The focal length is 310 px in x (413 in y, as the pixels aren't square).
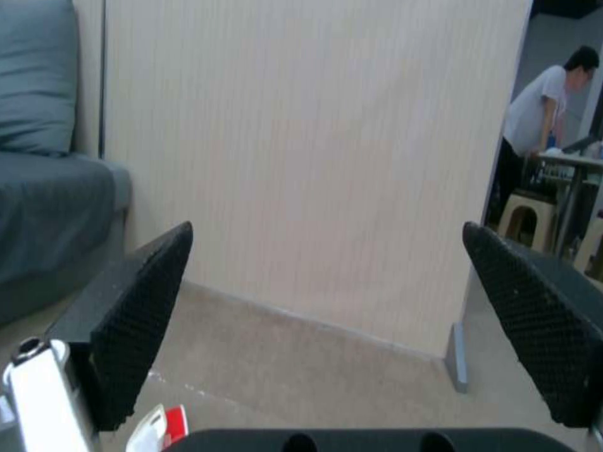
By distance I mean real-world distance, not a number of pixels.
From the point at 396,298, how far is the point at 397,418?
334 mm

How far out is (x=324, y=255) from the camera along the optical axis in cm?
106.9

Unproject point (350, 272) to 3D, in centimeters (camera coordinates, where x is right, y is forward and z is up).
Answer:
(16.9, 106.3, -12.1)

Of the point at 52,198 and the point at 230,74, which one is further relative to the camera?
the point at 230,74

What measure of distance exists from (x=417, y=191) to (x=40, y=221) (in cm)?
106.2

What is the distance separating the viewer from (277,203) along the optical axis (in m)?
1.066

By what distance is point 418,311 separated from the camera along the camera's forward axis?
104.4 cm

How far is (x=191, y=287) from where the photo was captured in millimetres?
1149

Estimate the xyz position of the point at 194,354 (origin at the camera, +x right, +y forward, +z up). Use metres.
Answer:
(-0.297, 0.850, -0.267)

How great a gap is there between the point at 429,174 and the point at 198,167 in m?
0.781

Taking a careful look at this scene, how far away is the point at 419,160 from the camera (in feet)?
3.148

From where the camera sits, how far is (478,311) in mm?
1558

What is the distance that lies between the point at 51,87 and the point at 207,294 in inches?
28.81

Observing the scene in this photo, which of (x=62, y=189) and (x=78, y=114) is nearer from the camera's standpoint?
(x=62, y=189)

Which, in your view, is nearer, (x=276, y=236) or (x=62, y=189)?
(x=62, y=189)

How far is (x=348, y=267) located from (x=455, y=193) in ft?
1.255

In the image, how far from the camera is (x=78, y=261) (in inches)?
38.53

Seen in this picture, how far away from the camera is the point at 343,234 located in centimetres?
104.5

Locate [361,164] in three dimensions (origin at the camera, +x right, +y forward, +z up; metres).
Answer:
(0.193, 0.994, 0.149)

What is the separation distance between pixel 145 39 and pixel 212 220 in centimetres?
51.7

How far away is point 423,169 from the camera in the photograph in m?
0.961
